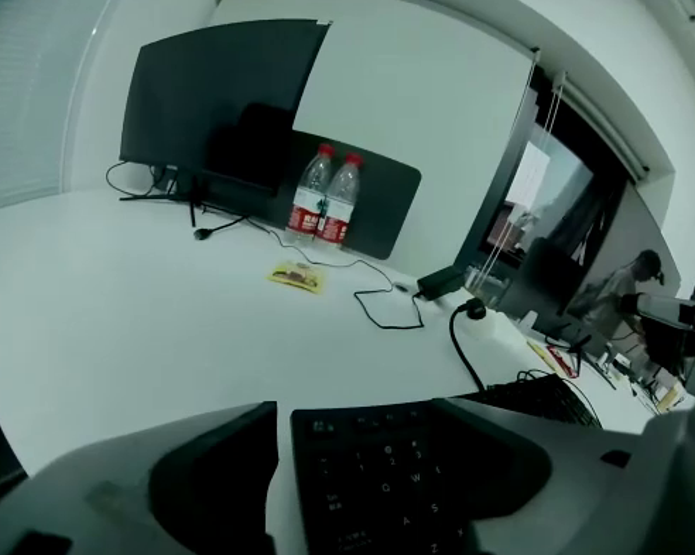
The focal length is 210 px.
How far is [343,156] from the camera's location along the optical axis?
44.6cm

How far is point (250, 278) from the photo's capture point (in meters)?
0.276

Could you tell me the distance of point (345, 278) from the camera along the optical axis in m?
0.382

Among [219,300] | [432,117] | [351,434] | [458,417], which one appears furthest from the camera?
[432,117]

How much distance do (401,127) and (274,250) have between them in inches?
21.50

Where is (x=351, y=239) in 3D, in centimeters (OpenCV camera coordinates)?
(0.9, -9.5, 52.8)

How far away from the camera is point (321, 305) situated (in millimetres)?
274

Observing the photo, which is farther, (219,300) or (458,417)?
(219,300)

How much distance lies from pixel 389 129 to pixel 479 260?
2.021ft

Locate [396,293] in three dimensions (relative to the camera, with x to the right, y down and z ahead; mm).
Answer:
(94, 29, 402)

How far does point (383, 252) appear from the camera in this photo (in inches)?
20.79

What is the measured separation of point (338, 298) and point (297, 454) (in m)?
0.231

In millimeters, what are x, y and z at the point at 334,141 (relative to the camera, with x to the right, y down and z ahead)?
(-32, -308, 447)

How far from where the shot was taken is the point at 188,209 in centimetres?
47.6

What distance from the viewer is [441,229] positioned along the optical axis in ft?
2.207

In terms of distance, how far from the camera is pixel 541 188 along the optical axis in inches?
33.03

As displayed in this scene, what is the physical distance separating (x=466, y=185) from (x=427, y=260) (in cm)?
28.4

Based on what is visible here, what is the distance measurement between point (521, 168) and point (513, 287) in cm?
57.8

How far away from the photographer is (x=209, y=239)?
0.348m

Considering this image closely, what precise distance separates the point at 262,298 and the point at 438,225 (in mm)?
619

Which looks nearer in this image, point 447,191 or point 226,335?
point 226,335

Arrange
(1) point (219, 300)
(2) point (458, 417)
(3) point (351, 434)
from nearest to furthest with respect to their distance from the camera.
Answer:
(2) point (458, 417) < (3) point (351, 434) < (1) point (219, 300)

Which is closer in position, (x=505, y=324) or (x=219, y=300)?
(x=219, y=300)
